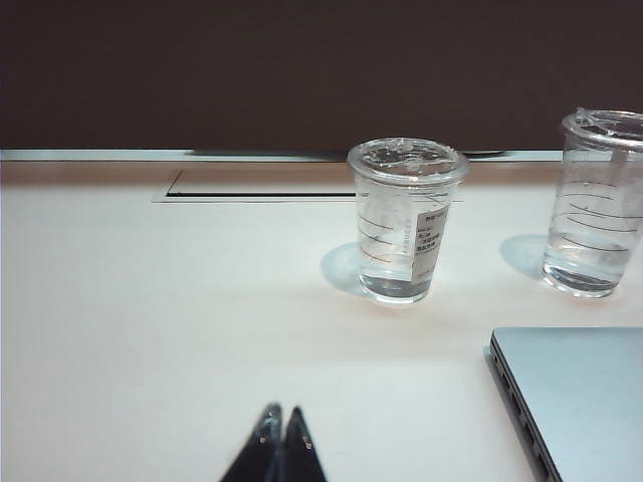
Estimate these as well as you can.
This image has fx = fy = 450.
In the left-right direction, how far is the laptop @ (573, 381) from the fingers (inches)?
Right: 6.5 in.
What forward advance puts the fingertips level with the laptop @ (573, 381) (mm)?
154 mm.
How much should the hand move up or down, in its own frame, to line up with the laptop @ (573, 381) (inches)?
Down: 5.7 in.
